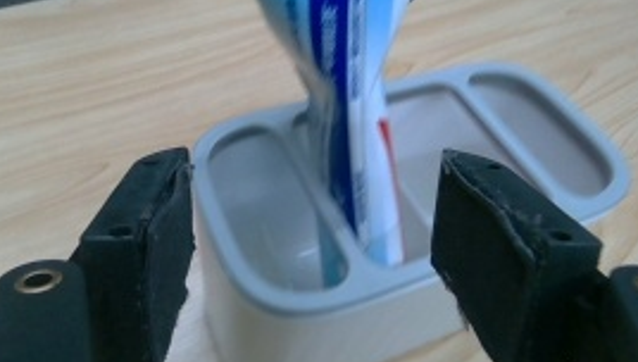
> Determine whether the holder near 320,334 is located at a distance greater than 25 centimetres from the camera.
no
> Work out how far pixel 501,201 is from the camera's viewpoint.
8.4 centimetres
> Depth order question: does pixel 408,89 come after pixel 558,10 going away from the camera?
no
